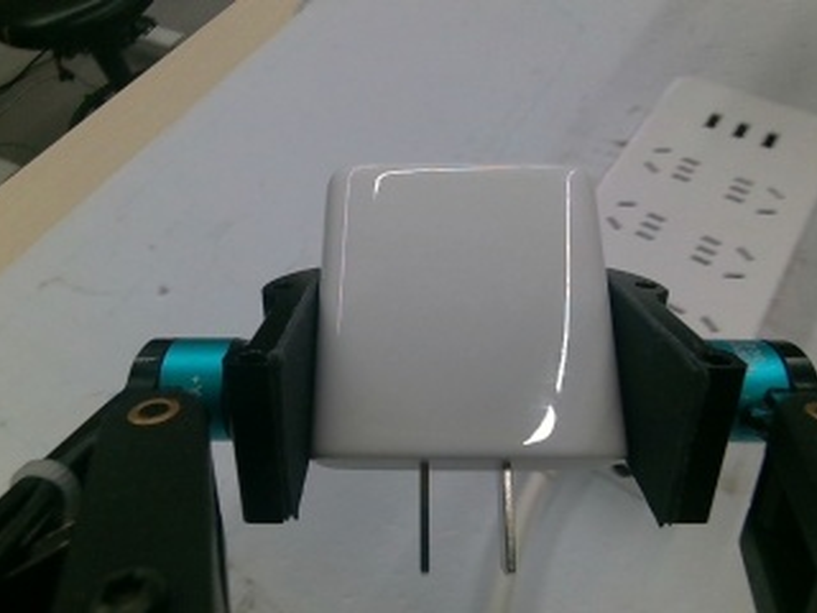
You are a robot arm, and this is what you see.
Imagine someone sliding the white plug adapter located at 471,379 over to the power strip located at 711,185. Right or left, in the image?
1. left
2. right
Answer:
2
Compared with the white plug adapter located at 471,379, is the power strip located at 711,185 farther from the camera or closer to it?
1. closer
2. farther
Answer:
2
With respect to the picture, does the power strip located at 711,185 head down or up to reach the white plug adapter located at 471,379?
1. down
2. up
Answer:
1
Hey, can you tell me if the white plug adapter located at 471,379 is narrower than 20 mm?
1. Yes
2. No
Answer:
2
